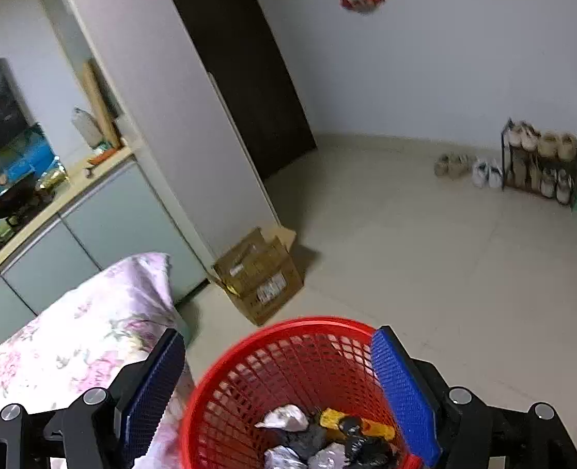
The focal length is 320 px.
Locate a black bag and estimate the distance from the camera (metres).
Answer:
(366, 451), 0.224 metres

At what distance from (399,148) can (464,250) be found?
1.05 meters

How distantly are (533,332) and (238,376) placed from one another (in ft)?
3.16

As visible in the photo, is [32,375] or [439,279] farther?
[439,279]

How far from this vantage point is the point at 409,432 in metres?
0.07

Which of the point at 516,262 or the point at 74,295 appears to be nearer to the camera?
the point at 74,295

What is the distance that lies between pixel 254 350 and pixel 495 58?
1644 mm

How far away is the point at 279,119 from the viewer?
88.75 inches

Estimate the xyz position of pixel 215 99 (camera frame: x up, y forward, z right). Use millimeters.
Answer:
(478, 1028, -253)

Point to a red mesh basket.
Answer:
(296, 325)

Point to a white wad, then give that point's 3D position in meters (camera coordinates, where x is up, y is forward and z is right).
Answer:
(283, 418), at (-0.194, 0.297, -0.004)

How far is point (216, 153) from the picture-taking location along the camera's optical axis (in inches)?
42.79

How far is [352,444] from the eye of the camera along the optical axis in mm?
233

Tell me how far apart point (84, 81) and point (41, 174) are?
0.63 meters

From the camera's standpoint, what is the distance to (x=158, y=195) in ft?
4.09

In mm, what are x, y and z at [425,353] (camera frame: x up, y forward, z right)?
(-361, 873, 430)

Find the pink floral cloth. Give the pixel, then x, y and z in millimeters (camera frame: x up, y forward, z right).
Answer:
(74,343), at (-153, 364, -310)

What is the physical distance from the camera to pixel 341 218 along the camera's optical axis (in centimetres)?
158.3

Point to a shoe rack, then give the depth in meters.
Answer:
(539, 162), 1.086 meters

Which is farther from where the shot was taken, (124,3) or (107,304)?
(124,3)

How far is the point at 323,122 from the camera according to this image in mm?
2340

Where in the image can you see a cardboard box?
[260, 276]

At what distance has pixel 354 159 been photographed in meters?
2.07
